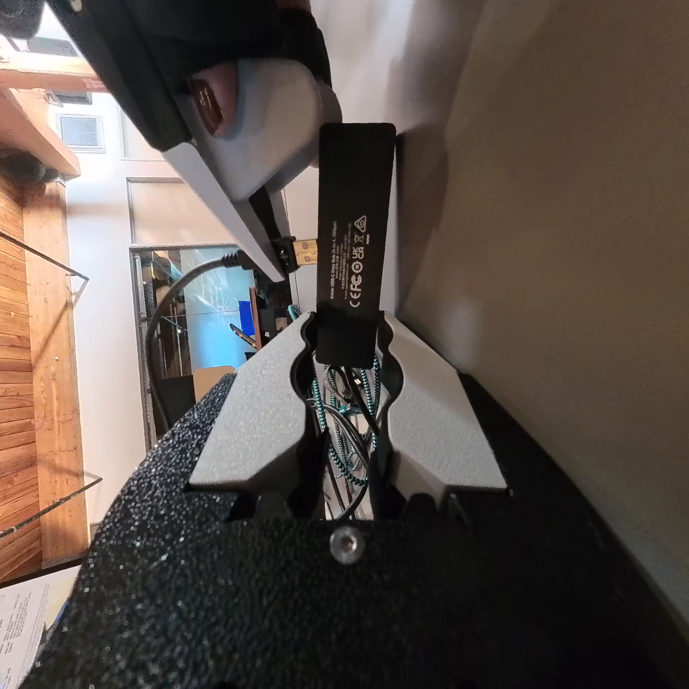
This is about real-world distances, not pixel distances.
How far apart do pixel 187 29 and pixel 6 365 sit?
4481 millimetres

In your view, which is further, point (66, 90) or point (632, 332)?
point (66, 90)

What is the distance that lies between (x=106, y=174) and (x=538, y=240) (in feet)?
17.430

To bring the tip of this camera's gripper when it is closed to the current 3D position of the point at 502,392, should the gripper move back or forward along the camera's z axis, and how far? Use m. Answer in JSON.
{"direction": "back", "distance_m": 0.072}

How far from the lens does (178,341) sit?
12.476 feet

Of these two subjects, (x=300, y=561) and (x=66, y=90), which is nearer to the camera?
(x=300, y=561)

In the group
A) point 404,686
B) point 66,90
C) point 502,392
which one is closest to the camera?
point 404,686

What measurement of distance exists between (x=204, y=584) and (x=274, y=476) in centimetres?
2.4

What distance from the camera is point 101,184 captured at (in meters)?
3.729

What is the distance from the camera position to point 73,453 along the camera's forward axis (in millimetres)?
3271

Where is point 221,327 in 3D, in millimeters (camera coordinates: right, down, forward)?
(-1671, -226, 3919)

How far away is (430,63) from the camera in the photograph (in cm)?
9.4

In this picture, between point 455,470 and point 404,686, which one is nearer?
point 404,686

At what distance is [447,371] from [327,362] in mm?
67

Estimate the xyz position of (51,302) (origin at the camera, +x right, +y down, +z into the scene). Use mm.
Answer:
(-3418, -488, 3376)

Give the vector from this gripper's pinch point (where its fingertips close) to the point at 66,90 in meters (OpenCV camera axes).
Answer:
(-2.596, -2.350, 2.544)

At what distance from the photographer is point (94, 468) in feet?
10.999

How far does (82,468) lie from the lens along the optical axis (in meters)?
3.281

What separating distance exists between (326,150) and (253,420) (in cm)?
10.9

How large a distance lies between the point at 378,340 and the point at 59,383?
457.8cm

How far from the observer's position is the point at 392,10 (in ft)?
0.369

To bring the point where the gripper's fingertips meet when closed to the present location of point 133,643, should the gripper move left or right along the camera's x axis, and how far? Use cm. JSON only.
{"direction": "left", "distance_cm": 2.9}

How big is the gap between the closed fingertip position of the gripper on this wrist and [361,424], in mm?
114

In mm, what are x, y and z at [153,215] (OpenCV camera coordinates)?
(-2562, -1733, 3882)

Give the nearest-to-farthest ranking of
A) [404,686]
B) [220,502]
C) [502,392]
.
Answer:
[404,686] < [220,502] < [502,392]

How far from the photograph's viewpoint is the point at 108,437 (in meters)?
3.424

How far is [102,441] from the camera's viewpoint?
340.5 cm
